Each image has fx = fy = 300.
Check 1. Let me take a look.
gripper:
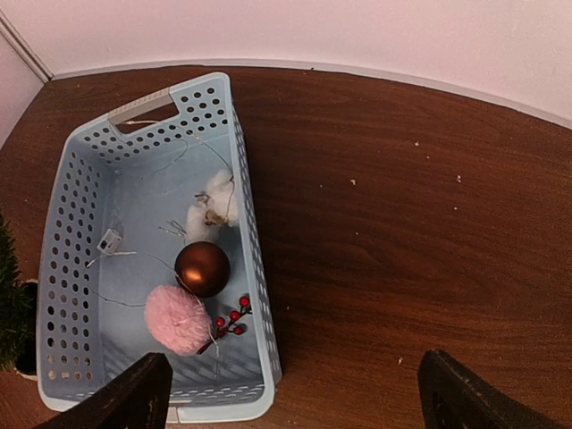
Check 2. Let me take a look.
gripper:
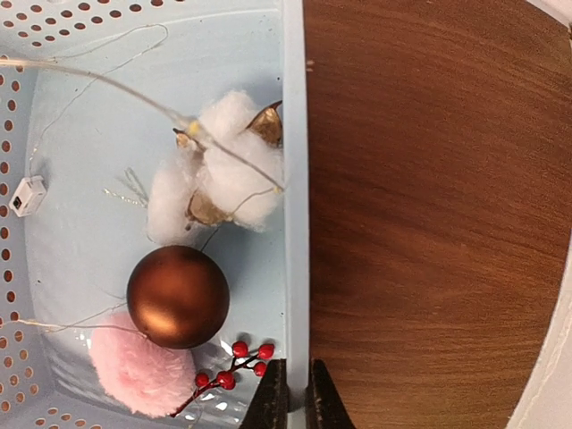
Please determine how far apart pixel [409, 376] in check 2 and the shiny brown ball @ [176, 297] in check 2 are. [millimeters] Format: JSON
{"answer_mm": 148}

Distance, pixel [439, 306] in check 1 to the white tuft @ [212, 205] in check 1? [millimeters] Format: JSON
{"answer_mm": 220}

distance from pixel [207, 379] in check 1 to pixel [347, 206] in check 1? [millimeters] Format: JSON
{"answer_mm": 205}

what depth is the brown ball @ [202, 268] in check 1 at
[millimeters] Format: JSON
{"answer_mm": 236}

